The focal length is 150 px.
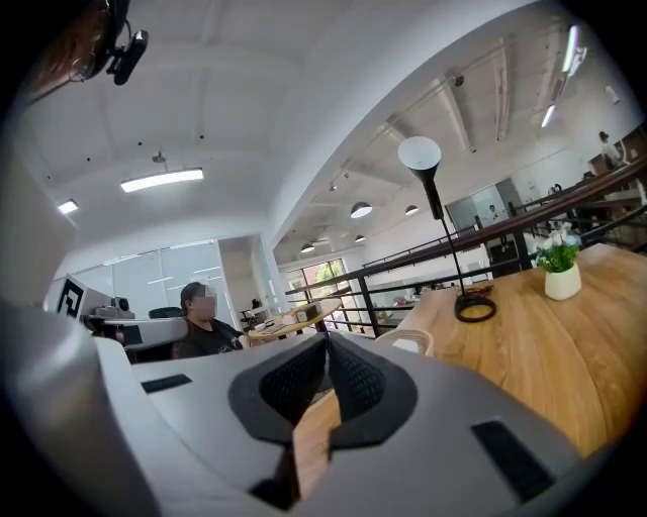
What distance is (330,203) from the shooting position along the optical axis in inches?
198.89

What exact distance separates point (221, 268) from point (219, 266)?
5.6 cm

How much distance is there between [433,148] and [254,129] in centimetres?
297.9

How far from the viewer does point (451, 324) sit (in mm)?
420

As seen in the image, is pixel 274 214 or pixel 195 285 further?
pixel 274 214

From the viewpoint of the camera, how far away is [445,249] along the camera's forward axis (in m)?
0.83

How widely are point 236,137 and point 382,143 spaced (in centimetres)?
327.0

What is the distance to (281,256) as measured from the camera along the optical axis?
5.81 meters

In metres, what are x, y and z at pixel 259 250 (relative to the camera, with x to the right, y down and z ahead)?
(-1.557, -0.228, 3.370)

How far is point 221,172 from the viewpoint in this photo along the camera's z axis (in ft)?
8.25

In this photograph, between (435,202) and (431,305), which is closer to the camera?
(435,202)

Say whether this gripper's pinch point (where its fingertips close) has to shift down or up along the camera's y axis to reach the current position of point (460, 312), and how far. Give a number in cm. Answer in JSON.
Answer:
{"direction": "down", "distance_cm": 14.0}

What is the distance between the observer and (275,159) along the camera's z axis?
249.4 centimetres

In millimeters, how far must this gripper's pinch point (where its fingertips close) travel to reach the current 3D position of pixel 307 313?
1162

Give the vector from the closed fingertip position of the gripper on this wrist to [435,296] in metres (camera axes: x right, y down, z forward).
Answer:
(0.585, 0.137, 0.603)

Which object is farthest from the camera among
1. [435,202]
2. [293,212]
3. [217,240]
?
[217,240]

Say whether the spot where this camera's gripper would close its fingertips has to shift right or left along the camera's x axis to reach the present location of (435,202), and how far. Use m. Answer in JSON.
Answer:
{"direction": "right", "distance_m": 0.444}

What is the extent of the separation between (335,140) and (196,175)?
194.1cm

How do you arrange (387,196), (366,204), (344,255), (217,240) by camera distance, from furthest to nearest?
(344,255) > (387,196) > (366,204) > (217,240)

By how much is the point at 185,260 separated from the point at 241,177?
2.07m

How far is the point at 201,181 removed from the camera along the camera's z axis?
8.030 feet

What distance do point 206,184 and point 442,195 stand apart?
7.11 m

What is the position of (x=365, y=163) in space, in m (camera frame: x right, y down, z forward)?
(1.073, -2.718, 3.776)

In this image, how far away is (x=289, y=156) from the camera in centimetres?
211.8

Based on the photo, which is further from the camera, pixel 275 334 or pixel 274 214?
pixel 274 214

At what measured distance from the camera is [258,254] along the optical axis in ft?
11.30

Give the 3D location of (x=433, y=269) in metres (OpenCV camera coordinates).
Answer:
(3.881, 0.303, 4.954)
